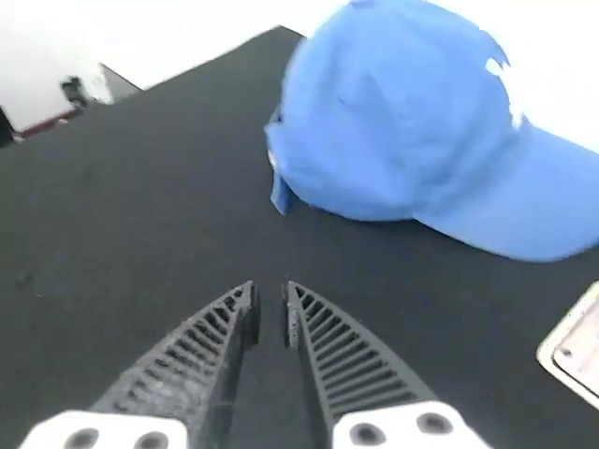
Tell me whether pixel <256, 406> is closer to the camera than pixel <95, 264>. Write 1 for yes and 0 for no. 1
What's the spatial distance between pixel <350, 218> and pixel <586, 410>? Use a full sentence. The straight-line distance between pixel <350, 218> and pixel <586, 410> is 0.163 m.
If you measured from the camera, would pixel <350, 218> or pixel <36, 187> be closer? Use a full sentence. Between pixel <350, 218> and pixel <36, 187>, the lens is nearest to pixel <350, 218>.
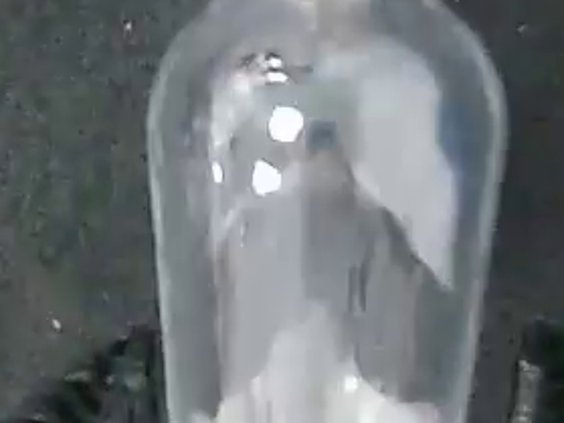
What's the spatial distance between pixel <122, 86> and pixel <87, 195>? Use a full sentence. The straight-line distance between pixel <122, 86> and pixel <87, 195> is 0.018 m.
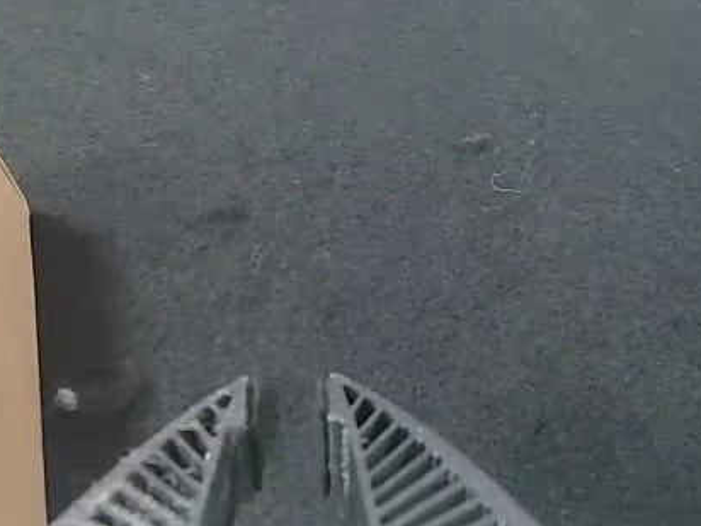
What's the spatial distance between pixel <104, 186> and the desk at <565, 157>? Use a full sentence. The straight-line distance between pixel <104, 186> and the desk at <565, 157> is 0.160 m.
